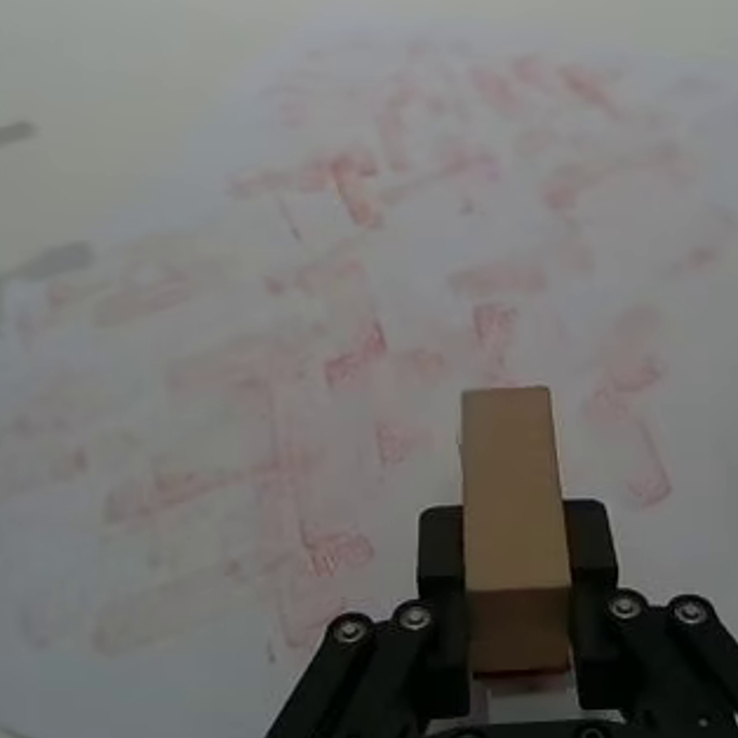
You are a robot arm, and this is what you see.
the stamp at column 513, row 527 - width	1.8 cm
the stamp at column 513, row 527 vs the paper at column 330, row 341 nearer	the stamp
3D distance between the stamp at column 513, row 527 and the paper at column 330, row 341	9.9 cm
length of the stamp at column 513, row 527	5.1 cm
